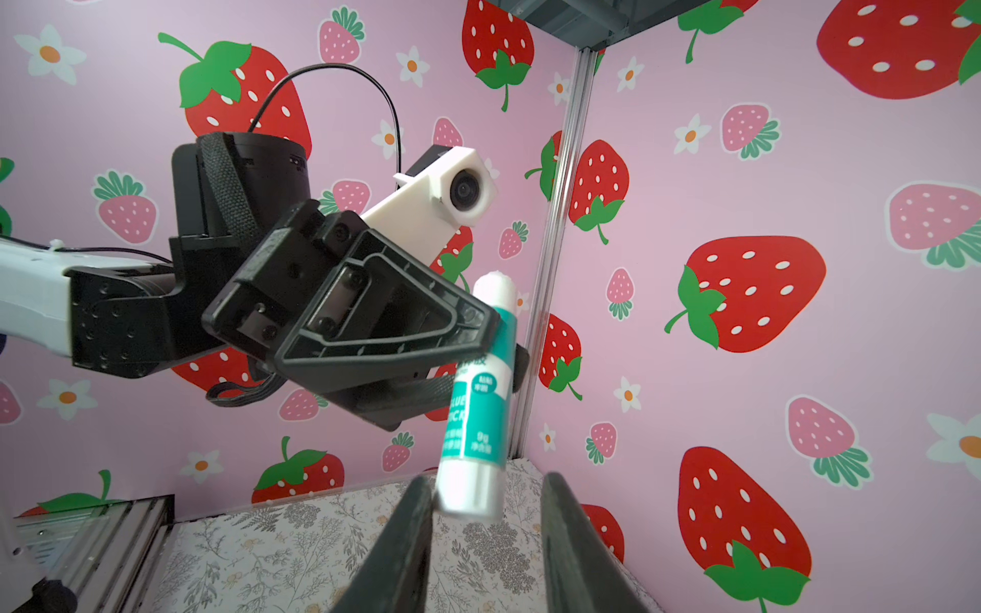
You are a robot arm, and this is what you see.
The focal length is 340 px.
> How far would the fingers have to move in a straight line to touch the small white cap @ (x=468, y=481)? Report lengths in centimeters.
0.6 centimeters
